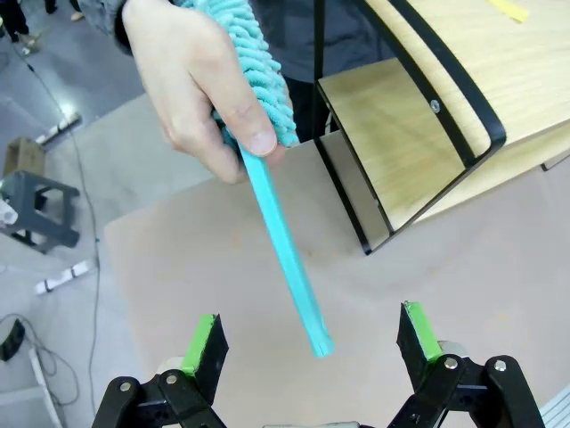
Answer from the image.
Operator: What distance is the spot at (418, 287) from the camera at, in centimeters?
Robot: Roughly 45.1 centimeters
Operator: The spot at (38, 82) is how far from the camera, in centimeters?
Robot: Roughly 182.8 centimeters
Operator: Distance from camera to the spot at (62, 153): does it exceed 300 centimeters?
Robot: No
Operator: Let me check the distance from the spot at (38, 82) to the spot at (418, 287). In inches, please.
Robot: Roughly 110.9 inches
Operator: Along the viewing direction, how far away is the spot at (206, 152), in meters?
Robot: Roughly 0.182 meters
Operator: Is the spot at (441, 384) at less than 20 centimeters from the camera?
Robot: Yes
